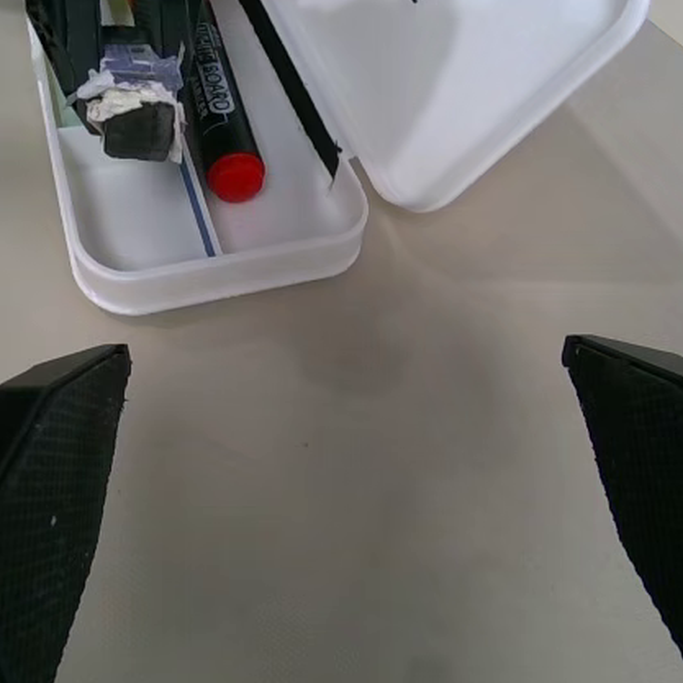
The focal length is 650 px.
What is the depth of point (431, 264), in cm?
20.7
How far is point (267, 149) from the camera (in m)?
0.224
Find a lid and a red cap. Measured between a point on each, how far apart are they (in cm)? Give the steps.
Lid: pixel (436, 31), depth ≈ 19.7 cm
Red cap: pixel (236, 174), depth ≈ 20.0 cm
Gap across the image ≈ 7.5 cm
Depth gap = 20.0 − 19.7 = 0.3 cm
Straight-line distance = √(gap across the image² + depth gap²) = √(7.5² + 0.3²) = 7.5 cm
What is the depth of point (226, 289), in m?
0.185
